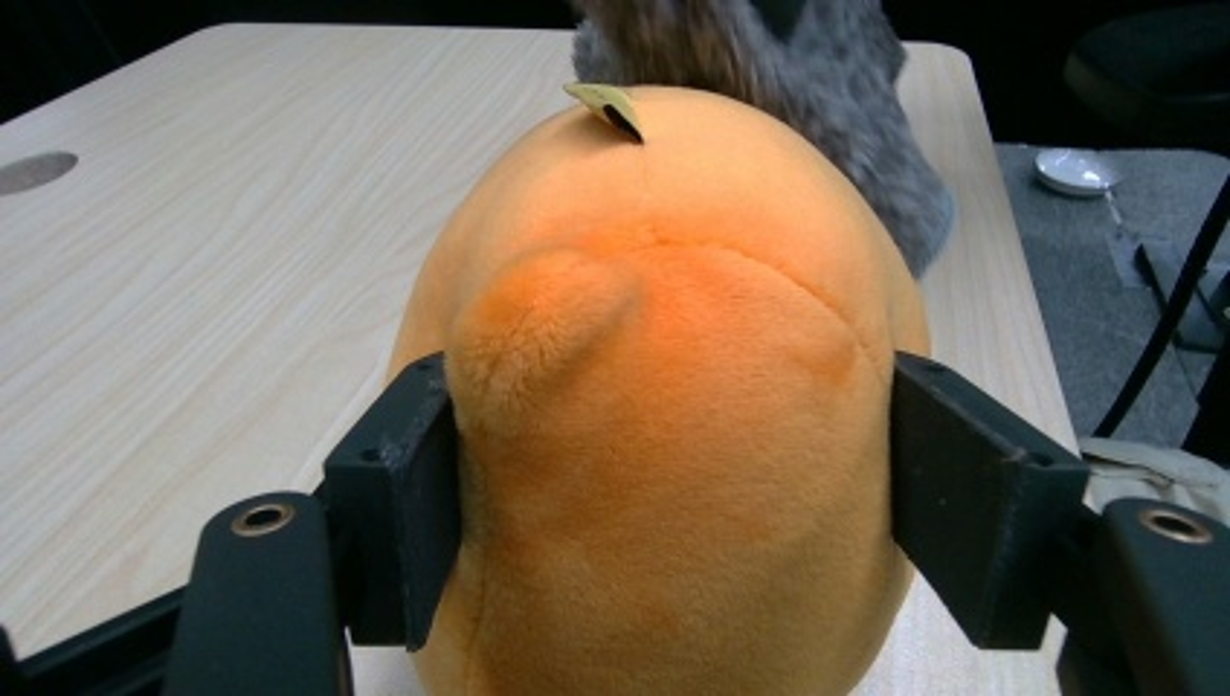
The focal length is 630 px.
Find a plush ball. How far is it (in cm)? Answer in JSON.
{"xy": [668, 305], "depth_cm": 7.2}
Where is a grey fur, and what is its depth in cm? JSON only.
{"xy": [816, 79], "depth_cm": 13.9}
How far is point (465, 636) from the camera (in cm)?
8.1
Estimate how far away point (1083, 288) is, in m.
1.177
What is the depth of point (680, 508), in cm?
7.2
